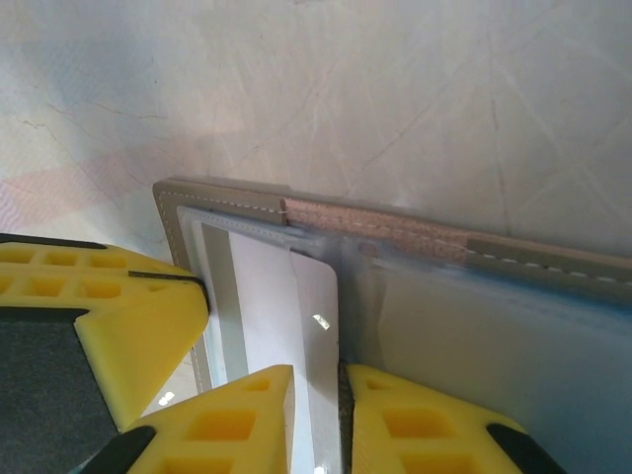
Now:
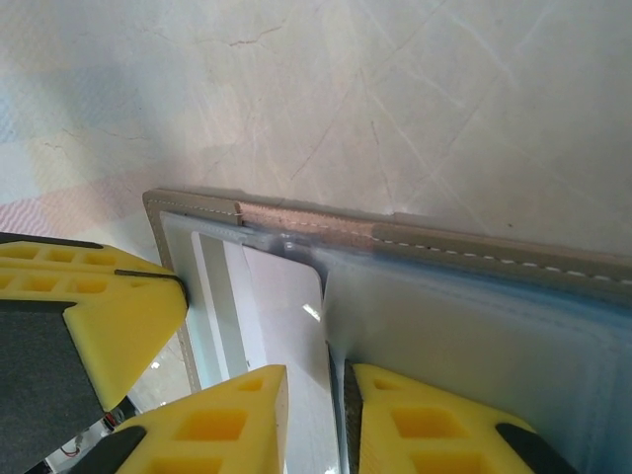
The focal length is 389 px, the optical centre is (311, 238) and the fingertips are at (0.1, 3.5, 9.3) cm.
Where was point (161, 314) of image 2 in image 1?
[182, 320]
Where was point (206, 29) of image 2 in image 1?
out of view
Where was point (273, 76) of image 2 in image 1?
[352, 42]
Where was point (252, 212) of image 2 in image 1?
[302, 210]
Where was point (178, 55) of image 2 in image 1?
[216, 16]
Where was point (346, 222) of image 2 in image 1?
[430, 228]
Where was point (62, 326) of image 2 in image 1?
[73, 337]
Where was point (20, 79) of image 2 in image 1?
out of view
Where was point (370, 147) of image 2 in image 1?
[485, 132]
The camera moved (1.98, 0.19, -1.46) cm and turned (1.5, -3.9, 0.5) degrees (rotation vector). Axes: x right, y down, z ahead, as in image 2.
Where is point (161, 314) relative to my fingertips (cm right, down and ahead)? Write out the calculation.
In image 1: (182, 320)
Lens distortion: small
With the camera's turn undone = (182, 320) rotated by (-1.5, 3.9, -0.5) degrees = (211, 330)
Parallax in x = 211 - 161 = 50 px
Pixels from centre = 211 - 311 = -100 px
Depth = (focal length · move right - pixels from centre · move ahead) / parallax = (389 · 1.98 - (-100) · (-1.46)) / 50 = (770.22 - 146) / 50 = 624.22 / 50 = 12.5 cm
Right of the camera = (x - centre x) · depth / focal length = (161 - 311) · 12.5 / 389 = -4.8 cm
Down from the camera = (y - centre y) · depth / focal length = (314 - 238) · 12.5 / 389 = 2.4 cm
Offset = (right, down, depth) - fingertips = (-4.8, 2.4, 12.5) - (0.1, 3.5, 9.3) = (-4.9, -1.1, 3.2) cm
Would the fingertips close on that exact spot? no
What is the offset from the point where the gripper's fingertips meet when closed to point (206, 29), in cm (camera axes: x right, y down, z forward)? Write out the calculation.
In image 1: out of view, so can't triangulate
Estimated depth ≈ 9.1 cm
Right of the camera = (x - centre x) · depth / focal length = (206 - 311) · 9.1 / 389 = -2.5 cm
Down from the camera = (y - centre y) · depth / focal length = (29 - 238) · 9.1 / 389 = -4.9 cm
Offset = (right, down, depth) - fingertips = (-2.5, -4.9, 9.1) - (0.1, 3.5, 9.3) = (-2.6, -8.4, -0.2) cm
Would the fingertips close on that exact spot? no
